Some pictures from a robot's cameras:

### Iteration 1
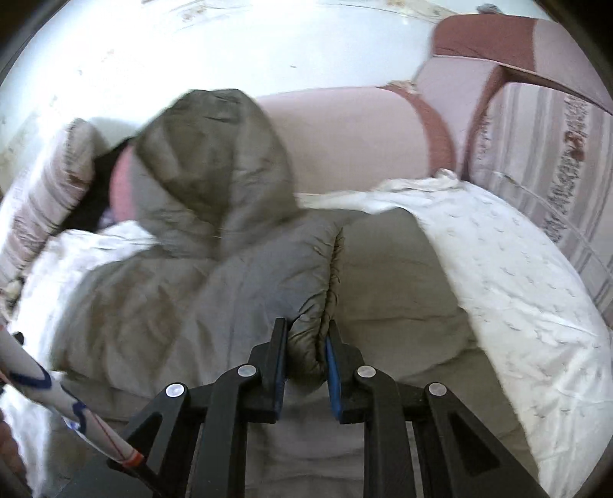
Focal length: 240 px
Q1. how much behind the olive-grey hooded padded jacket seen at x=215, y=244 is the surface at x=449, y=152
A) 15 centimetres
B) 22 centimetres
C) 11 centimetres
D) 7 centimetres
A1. C

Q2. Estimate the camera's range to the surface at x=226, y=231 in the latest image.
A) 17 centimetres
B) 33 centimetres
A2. B

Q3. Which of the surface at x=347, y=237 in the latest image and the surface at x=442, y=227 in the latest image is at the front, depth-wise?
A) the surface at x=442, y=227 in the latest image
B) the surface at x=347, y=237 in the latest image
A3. B


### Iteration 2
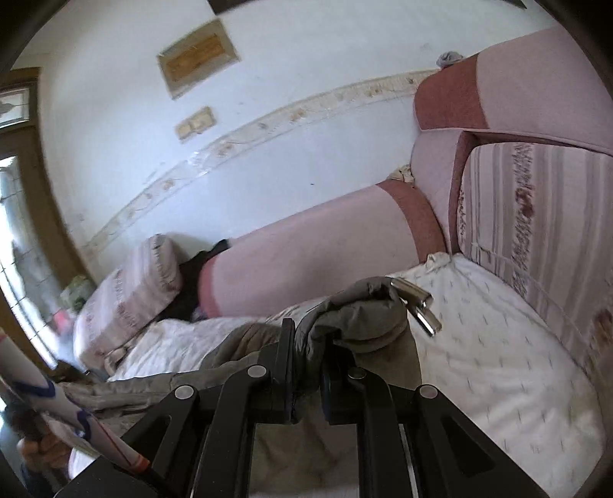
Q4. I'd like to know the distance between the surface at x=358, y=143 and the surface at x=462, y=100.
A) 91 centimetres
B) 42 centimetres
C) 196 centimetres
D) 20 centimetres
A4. B

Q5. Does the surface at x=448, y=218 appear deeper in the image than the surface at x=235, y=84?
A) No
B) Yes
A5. A

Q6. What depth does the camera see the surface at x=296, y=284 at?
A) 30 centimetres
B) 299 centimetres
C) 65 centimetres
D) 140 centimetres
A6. C

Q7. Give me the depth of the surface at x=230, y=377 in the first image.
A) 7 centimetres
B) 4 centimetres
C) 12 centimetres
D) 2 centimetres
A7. A

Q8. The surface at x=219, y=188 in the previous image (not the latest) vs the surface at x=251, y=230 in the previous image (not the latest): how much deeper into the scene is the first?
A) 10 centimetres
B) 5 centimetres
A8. B

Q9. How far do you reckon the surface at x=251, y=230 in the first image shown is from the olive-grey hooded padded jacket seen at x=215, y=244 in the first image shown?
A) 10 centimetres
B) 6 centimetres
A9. B

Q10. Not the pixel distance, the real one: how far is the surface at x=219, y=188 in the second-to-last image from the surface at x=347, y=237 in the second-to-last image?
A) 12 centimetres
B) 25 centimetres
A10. B

